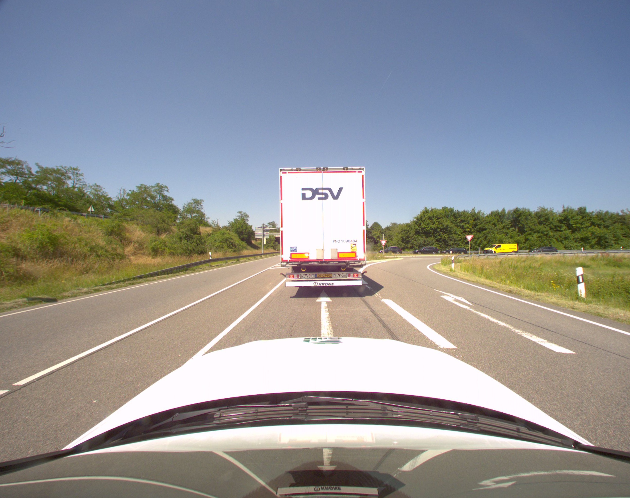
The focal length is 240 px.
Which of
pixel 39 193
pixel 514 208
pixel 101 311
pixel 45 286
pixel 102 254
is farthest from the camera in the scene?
pixel 514 208

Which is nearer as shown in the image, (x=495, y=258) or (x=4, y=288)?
(x=4, y=288)

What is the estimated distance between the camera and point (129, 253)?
803 inches

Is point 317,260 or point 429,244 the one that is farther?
point 429,244

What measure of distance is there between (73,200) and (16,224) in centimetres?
2203

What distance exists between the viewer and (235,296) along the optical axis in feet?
25.3

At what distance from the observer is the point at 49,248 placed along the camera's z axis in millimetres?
12748

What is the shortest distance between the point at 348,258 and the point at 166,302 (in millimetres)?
5501

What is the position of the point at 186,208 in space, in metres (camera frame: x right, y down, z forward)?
(-43.15, -12.66, 76.54)

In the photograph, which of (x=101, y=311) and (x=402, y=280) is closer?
(x=101, y=311)

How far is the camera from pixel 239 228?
70.3 m

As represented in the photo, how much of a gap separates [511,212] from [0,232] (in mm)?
73140

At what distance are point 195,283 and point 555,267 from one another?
3792 centimetres

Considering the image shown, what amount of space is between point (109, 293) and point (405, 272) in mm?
14427

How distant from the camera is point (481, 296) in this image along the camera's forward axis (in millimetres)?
7367

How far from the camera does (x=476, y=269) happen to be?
16.2 meters

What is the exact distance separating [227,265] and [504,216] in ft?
198

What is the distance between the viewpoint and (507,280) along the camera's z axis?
11625 mm

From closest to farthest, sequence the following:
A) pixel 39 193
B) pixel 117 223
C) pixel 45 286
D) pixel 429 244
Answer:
pixel 45 286 < pixel 117 223 < pixel 39 193 < pixel 429 244

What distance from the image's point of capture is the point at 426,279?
11.3 m

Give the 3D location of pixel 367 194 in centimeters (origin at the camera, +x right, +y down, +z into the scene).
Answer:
(143, -156, 704)

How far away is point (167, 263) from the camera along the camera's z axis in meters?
17.7

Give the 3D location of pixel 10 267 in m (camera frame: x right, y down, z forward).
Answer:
(-13.08, 0.82, 9.99)
